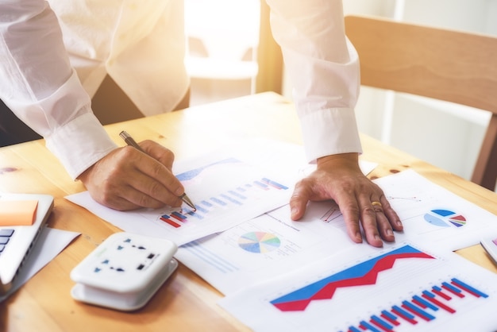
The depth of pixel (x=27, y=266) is 87.7 centimeters.
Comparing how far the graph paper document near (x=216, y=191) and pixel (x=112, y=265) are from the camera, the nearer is pixel (x=112, y=265).
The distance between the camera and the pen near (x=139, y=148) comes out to 105.5 centimeters.
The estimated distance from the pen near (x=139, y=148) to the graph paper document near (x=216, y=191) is 10.9 centimeters.
